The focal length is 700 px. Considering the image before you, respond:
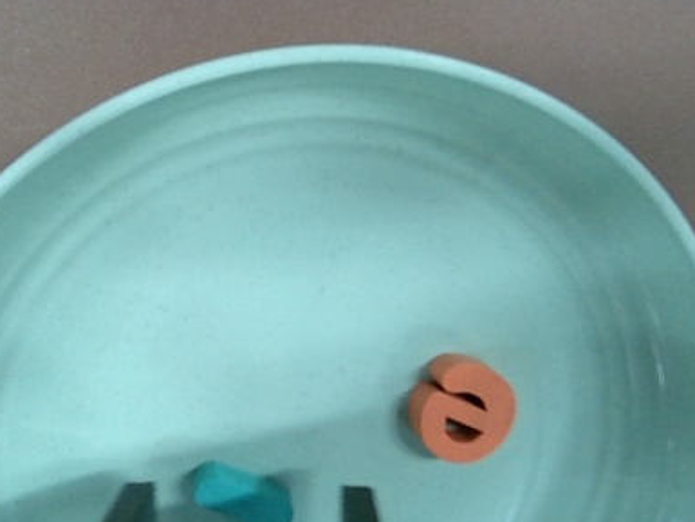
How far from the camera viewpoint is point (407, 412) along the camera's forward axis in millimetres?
177

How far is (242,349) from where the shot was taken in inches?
6.49

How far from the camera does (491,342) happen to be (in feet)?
0.582

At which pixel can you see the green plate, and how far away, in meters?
(257,251), 0.160 meters

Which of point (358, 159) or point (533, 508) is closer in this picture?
point (358, 159)

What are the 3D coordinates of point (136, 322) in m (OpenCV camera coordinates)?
(-0.049, 0.014, 0.158)

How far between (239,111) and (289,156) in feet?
0.054

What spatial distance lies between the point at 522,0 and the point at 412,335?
0.083 m

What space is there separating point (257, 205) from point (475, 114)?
51 mm

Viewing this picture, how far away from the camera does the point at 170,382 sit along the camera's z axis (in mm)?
163

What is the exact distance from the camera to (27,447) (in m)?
0.157

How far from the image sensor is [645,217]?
159 mm

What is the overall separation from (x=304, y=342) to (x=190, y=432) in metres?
0.035

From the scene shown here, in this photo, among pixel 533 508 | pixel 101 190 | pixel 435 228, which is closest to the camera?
pixel 101 190

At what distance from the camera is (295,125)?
5.92 inches

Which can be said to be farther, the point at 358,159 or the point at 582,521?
the point at 582,521

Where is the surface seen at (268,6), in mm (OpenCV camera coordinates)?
(-18, -57, 155)

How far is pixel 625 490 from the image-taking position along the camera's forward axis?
187 millimetres
